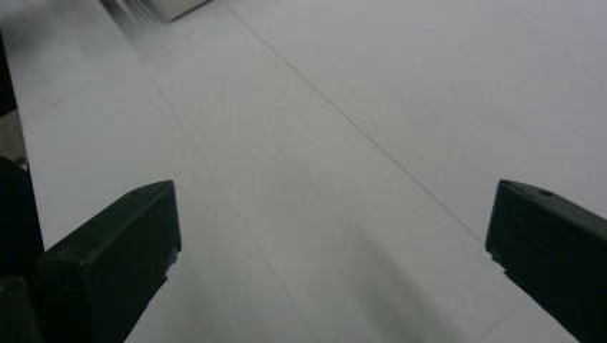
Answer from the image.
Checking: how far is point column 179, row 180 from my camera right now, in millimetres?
196 mm

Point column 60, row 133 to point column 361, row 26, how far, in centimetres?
24.8 cm

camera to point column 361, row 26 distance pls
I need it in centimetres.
24.7 cm

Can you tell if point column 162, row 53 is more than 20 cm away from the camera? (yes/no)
Yes

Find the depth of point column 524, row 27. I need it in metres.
0.220 m

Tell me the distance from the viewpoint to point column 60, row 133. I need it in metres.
0.236 m

